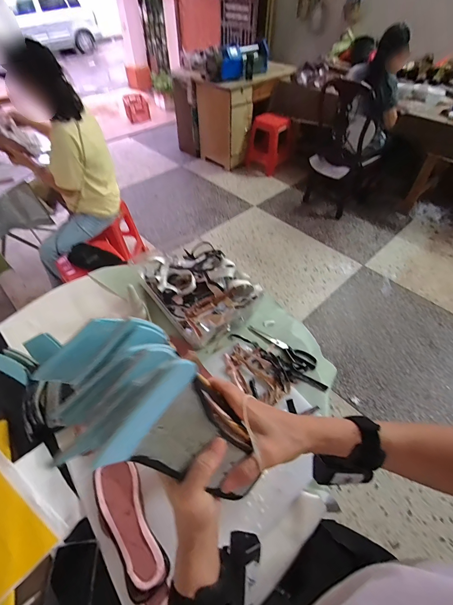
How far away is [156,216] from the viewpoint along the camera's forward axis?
2382 mm

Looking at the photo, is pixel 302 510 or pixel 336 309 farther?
pixel 336 309

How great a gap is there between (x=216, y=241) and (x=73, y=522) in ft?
6.148

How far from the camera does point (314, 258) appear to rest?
6.802 ft

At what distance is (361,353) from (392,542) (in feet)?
2.680

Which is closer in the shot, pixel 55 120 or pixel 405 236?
pixel 55 120

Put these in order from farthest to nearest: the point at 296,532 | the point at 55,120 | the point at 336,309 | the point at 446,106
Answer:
the point at 446,106 > the point at 336,309 > the point at 55,120 > the point at 296,532

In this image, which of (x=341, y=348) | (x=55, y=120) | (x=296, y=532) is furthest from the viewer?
(x=341, y=348)

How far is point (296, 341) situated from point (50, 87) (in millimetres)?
1376

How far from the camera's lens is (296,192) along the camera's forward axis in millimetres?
2600

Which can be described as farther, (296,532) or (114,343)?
(296,532)

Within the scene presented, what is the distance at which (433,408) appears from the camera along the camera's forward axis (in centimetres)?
141.4

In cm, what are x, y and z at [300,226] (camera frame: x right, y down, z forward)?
(61.2, -63.4, 238.8)

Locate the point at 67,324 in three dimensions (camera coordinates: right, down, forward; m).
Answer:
(-0.474, 0.066, 0.855)

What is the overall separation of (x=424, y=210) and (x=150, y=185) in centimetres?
233.5

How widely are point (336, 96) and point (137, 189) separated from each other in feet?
5.505

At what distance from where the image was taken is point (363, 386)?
1.488 m

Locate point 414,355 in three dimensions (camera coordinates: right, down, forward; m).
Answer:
(1.046, 0.292, 1.599)

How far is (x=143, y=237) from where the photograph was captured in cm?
219.8

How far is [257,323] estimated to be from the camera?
2.907 feet

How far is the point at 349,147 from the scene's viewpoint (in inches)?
79.88

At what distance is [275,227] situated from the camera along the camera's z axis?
2.240 meters

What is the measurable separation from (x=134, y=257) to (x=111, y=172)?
0.650m
